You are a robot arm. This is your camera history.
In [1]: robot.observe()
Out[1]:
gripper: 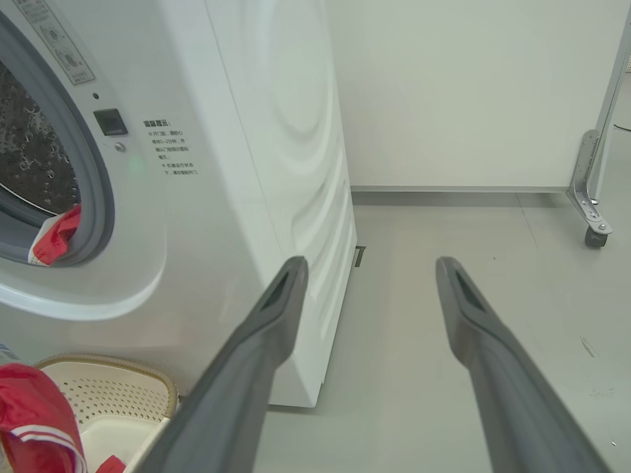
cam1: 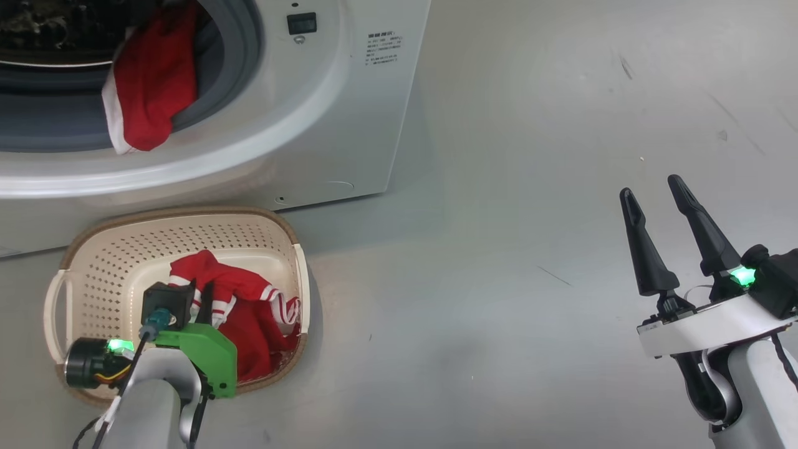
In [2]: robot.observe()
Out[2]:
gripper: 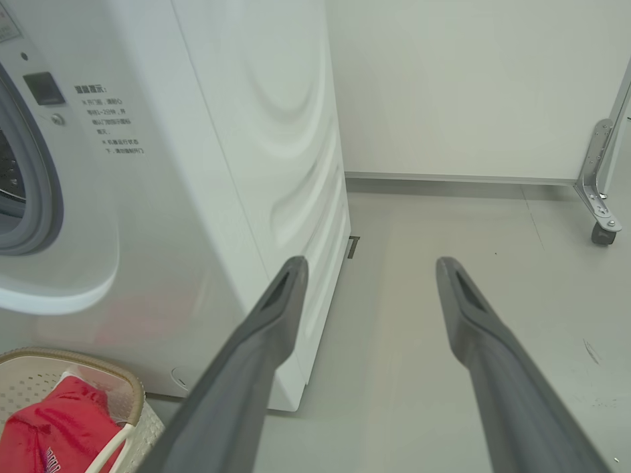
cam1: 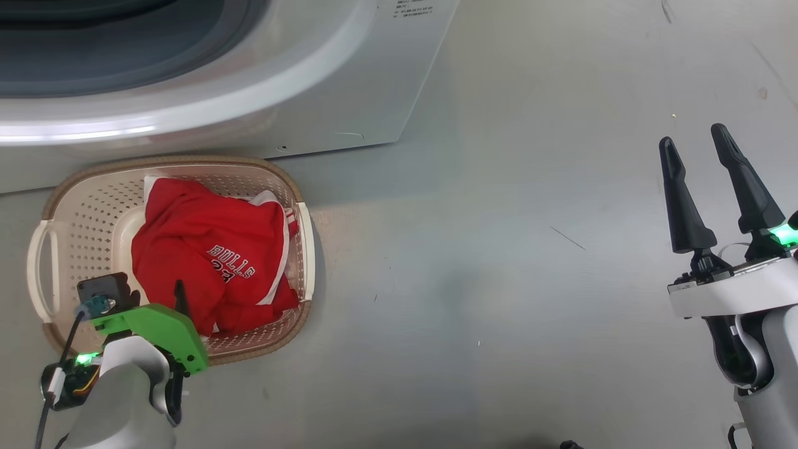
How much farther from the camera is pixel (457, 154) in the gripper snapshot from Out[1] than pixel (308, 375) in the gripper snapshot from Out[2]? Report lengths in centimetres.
33.1
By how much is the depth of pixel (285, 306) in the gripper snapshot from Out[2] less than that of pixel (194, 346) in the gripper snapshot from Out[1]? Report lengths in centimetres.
36.6
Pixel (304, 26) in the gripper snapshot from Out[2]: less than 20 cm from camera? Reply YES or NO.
NO.
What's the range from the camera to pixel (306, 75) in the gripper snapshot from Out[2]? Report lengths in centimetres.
48.1
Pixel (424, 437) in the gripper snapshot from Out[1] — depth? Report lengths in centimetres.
46.7
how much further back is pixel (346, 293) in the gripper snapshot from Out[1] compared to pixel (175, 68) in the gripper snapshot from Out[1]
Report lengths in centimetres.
50.2
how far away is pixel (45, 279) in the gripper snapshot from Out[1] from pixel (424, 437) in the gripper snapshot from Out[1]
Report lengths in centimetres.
57.2
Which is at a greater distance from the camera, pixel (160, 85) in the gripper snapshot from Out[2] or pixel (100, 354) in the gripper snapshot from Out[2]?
pixel (100, 354) in the gripper snapshot from Out[2]
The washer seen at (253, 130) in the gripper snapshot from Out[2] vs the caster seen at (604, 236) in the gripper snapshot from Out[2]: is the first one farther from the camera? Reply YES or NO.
NO.
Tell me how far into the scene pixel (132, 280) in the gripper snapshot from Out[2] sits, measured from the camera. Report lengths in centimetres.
33.7
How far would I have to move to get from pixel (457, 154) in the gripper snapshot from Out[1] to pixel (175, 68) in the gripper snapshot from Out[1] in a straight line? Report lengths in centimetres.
76.3
